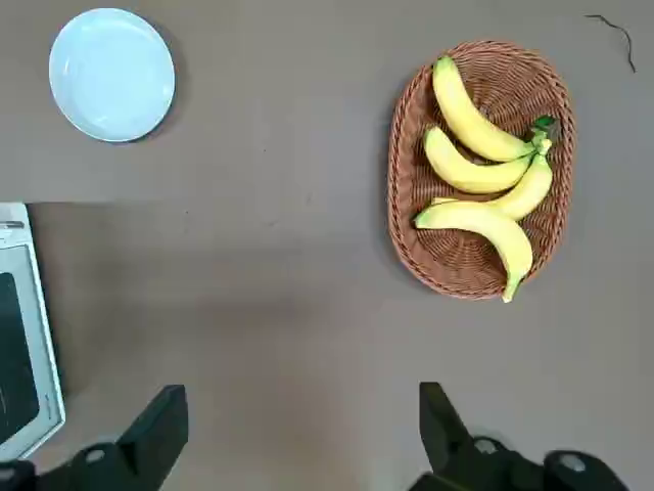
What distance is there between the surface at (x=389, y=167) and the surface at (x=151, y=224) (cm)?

around 37.2cm

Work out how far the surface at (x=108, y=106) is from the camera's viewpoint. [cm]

around 58.3cm

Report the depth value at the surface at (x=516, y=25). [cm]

around 55.3cm

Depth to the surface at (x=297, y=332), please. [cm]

around 63.0cm

